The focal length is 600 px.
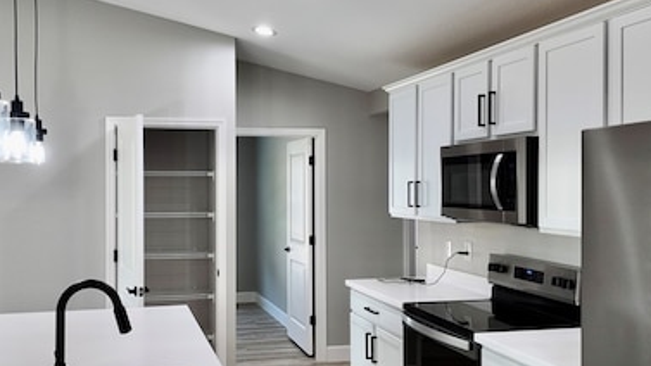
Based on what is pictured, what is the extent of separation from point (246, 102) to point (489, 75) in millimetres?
2467

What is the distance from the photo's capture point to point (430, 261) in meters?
4.29

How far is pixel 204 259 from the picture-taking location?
4.88 metres

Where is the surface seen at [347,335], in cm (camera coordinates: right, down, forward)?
(19, 136, 531)

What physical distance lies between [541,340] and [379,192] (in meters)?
3.00

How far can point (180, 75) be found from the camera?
13.9ft

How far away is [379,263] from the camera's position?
5.37m

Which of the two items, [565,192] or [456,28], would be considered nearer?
[565,192]

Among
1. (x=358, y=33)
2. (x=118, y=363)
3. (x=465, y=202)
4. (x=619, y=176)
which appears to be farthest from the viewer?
(x=358, y=33)

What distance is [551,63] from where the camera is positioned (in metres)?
2.68

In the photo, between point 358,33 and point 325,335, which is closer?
point 358,33

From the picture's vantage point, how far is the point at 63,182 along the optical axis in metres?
3.97

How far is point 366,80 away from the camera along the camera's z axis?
193 inches

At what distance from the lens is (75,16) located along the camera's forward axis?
4.03 m

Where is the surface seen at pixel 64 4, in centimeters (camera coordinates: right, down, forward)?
(-182, -125, 401)

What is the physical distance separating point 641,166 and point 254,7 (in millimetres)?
2581

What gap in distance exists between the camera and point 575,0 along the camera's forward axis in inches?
114

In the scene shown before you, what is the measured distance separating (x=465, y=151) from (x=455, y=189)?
0.77 ft

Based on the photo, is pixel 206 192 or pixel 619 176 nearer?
pixel 619 176

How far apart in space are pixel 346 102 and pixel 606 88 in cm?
304

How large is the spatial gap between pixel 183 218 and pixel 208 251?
1.11 ft

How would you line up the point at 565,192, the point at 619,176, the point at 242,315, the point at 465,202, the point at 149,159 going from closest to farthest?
the point at 619,176 < the point at 565,192 < the point at 465,202 < the point at 149,159 < the point at 242,315

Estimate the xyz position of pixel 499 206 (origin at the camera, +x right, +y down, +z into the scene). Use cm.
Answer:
(80, 11, 288)
